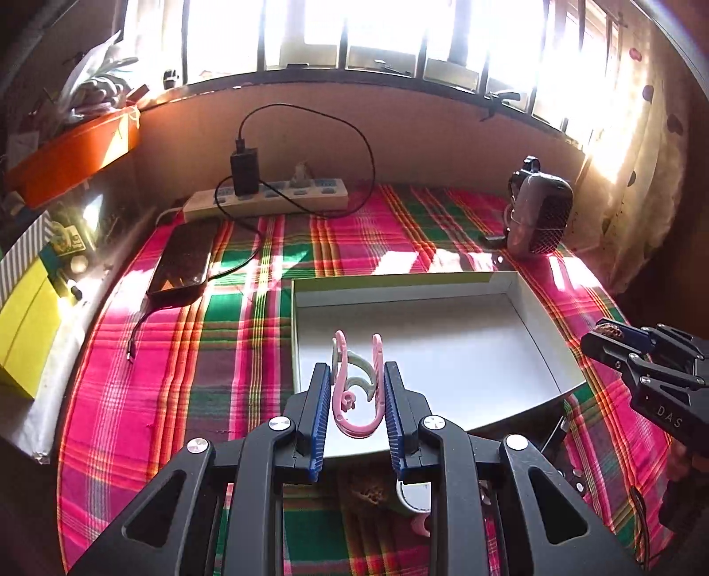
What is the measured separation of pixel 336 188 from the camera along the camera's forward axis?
1.297 feet

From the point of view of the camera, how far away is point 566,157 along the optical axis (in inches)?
18.66

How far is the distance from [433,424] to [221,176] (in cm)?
51.0

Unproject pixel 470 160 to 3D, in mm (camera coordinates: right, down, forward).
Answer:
(241, -293, 478)

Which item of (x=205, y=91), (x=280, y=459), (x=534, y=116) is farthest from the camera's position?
(x=534, y=116)

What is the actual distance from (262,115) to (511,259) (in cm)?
45.9

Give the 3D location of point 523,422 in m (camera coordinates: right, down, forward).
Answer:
(0.141, 0.102, 0.180)

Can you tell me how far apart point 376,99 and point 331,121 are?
8.9cm

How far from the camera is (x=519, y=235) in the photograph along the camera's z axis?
1.059 ft

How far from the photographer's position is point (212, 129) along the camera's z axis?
1.168 ft

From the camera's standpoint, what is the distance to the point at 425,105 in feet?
1.280

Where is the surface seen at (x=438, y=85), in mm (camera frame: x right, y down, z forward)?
(153, -391, 363)

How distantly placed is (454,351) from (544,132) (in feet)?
1.958

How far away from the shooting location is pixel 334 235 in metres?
0.342

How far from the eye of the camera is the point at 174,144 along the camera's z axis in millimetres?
350

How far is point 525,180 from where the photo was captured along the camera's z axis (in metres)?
0.287

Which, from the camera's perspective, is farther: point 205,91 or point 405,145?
point 405,145

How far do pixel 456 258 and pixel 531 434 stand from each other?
0.227m

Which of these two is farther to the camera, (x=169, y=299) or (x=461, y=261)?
(x=461, y=261)

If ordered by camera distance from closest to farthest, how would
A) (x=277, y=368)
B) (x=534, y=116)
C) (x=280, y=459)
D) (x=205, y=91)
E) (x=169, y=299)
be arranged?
(x=280, y=459)
(x=277, y=368)
(x=169, y=299)
(x=205, y=91)
(x=534, y=116)

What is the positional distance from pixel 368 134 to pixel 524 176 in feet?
0.907

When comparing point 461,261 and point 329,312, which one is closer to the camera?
point 329,312

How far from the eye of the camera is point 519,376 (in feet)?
0.695
